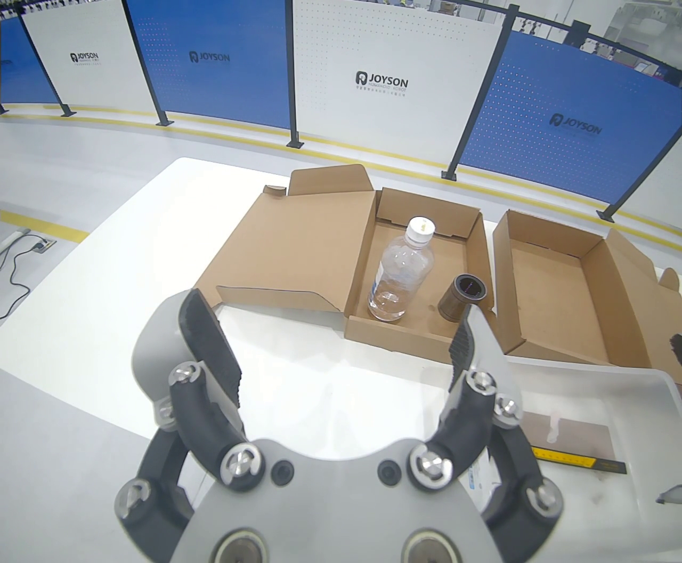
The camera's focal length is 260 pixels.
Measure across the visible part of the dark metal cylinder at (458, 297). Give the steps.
Real size ≈ 8.3 cm
Endpoints: (440, 314), (479, 279)
Size in pixels = √((479 − 440)² + (314 − 279)²) = 52 px
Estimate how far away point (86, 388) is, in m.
0.333
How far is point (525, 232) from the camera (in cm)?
54.1
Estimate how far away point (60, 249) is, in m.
1.492
